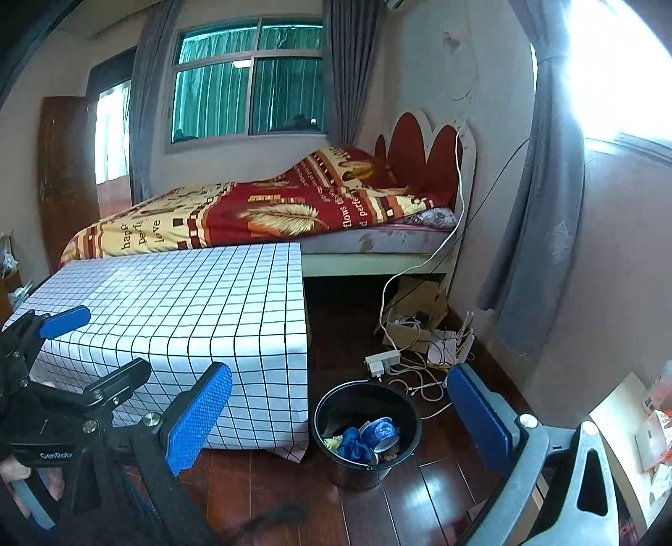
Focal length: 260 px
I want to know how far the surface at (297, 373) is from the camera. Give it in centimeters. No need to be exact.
Approx. 46 centimetres
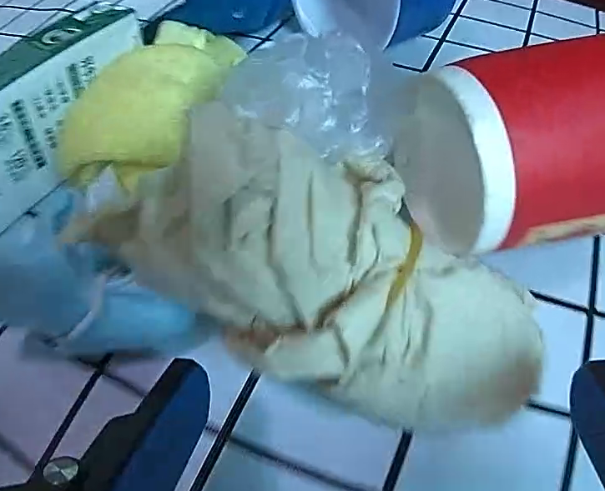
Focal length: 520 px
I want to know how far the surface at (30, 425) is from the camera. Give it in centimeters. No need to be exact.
Approx. 13 centimetres
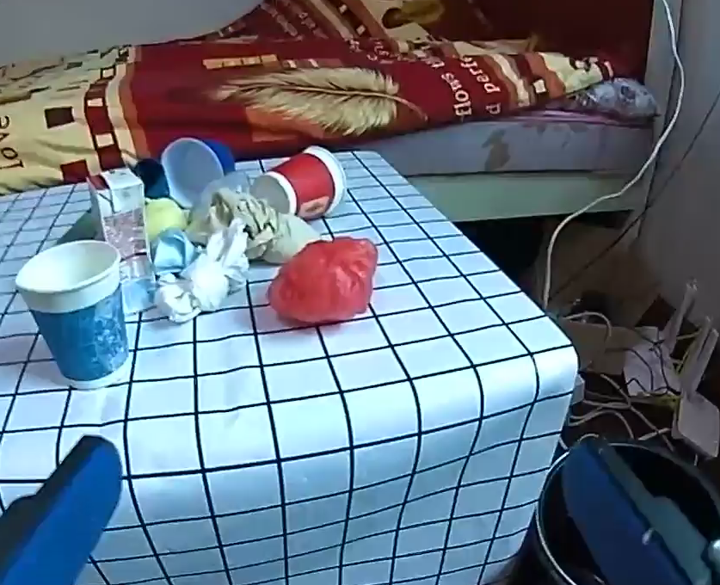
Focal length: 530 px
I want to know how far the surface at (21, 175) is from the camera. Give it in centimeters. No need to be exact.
Approx. 66 centimetres
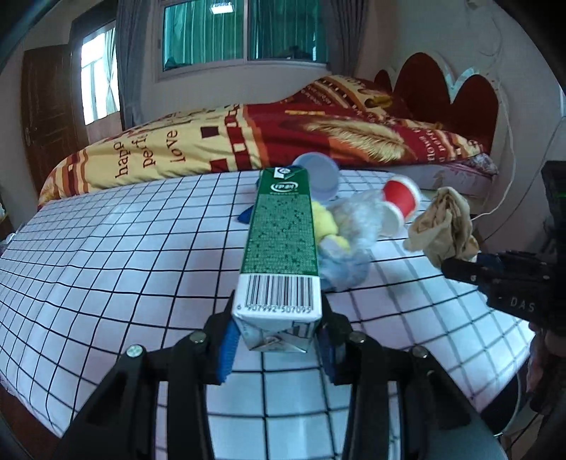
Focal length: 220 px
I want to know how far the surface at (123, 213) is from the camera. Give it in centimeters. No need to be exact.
Approx. 34 centimetres
